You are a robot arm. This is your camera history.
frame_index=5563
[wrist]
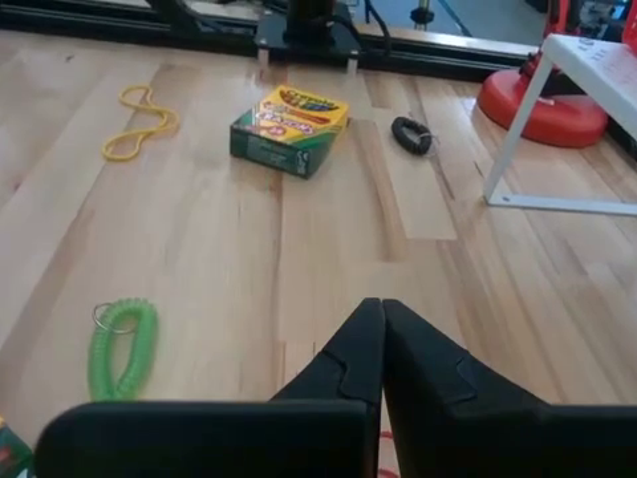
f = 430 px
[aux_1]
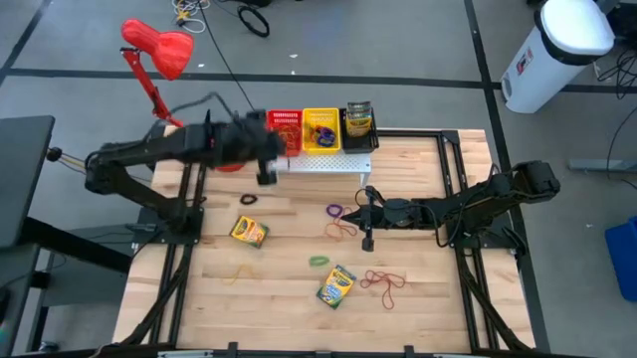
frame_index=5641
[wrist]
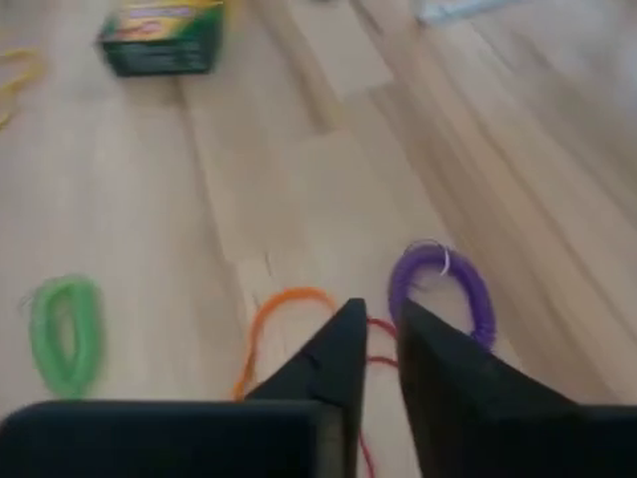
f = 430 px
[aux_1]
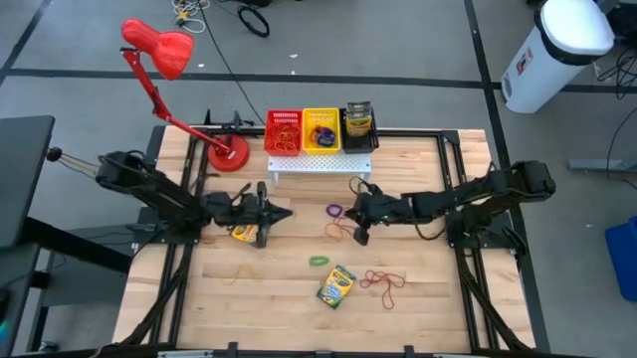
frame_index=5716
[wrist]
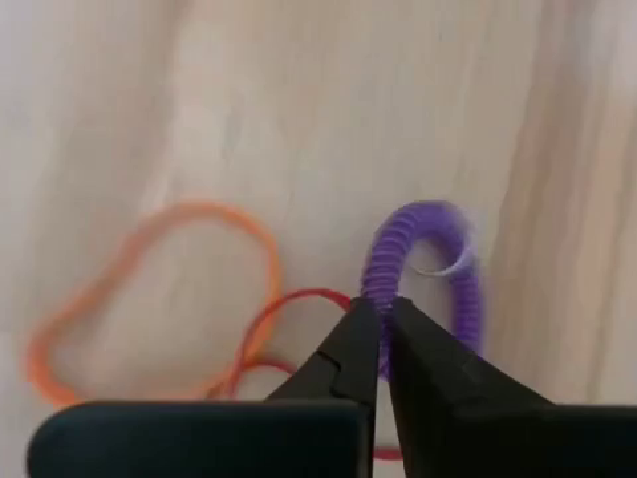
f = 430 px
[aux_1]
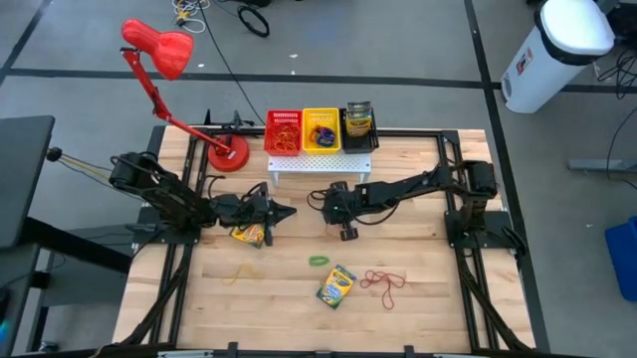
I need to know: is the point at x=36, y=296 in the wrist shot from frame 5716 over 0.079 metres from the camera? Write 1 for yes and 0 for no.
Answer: 1
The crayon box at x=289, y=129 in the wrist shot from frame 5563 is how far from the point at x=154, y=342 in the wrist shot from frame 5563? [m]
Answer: ~0.202 metres
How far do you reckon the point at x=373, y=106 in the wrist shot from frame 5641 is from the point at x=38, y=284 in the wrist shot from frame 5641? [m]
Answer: ~0.215 metres
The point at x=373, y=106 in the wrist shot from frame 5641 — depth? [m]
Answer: ~0.270 metres
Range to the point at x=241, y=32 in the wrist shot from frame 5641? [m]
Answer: ~0.330 metres
